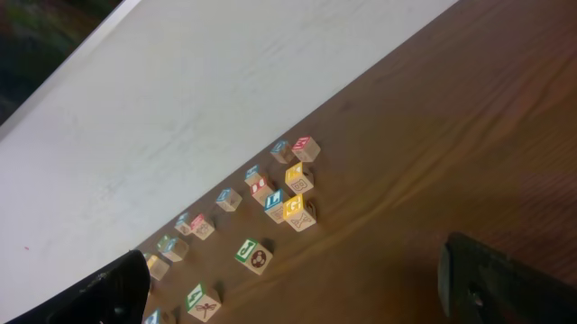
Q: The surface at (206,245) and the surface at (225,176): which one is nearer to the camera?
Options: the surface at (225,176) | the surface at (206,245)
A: the surface at (206,245)
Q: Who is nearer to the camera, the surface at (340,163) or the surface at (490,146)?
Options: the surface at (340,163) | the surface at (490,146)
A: the surface at (490,146)
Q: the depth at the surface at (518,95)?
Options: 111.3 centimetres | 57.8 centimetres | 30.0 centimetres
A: 30.0 centimetres
